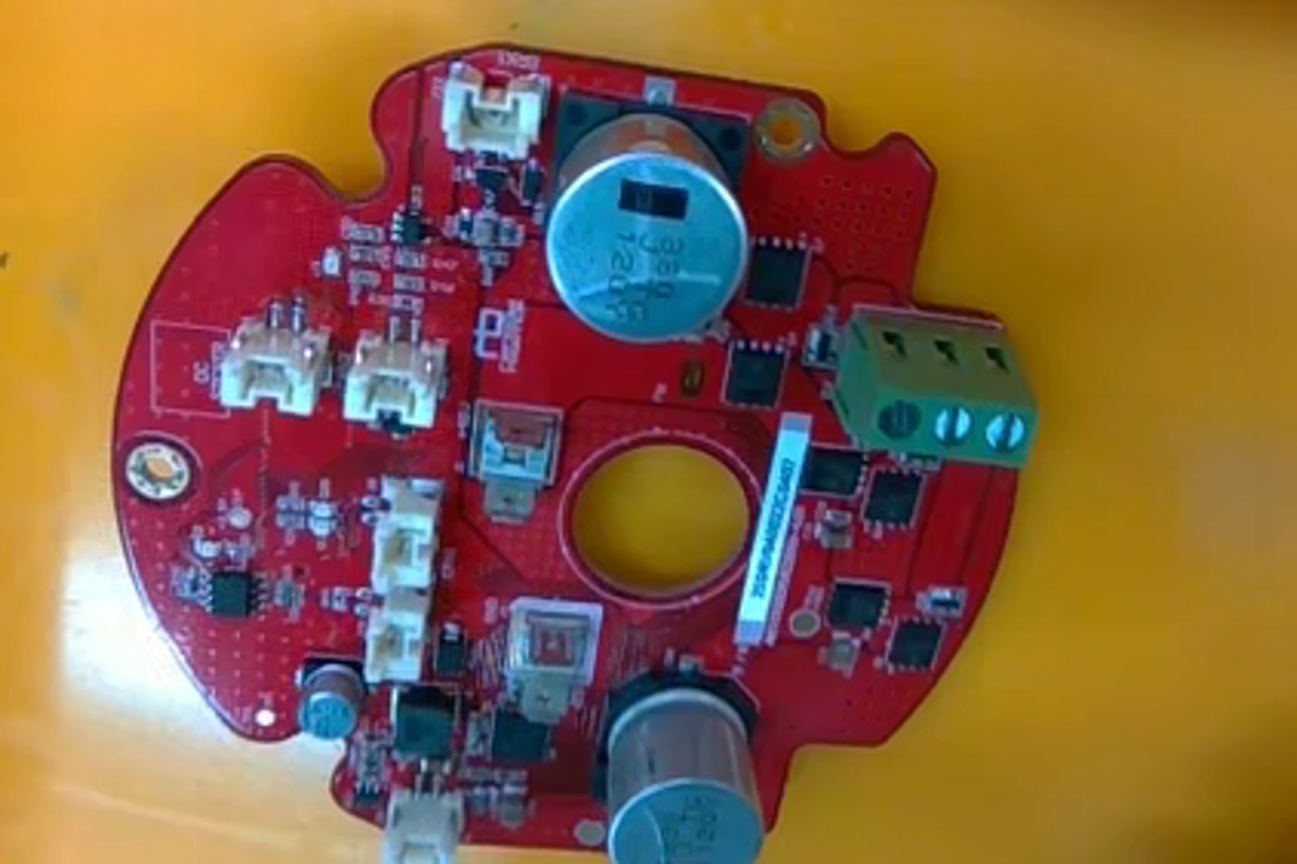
From the viewpoint of this photo, the round red circuit board is 124 millimeters away.
The round red circuit board is roughly 93 millimeters across.
